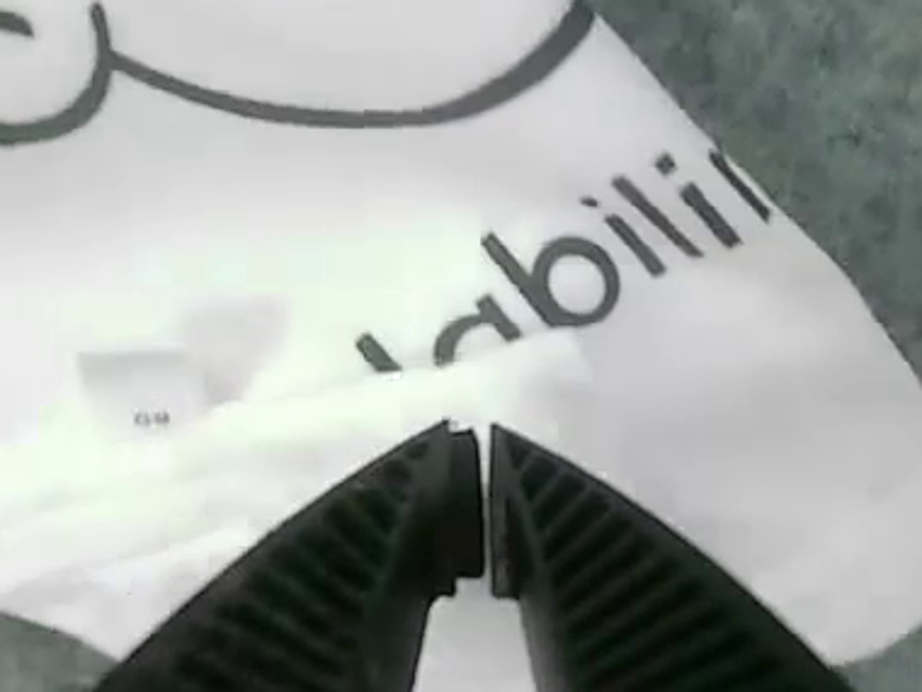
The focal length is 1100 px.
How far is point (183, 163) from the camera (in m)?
0.152
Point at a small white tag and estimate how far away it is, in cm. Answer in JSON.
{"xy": [151, 394], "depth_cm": 16.0}
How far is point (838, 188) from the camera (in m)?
0.178
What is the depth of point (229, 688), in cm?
8.9
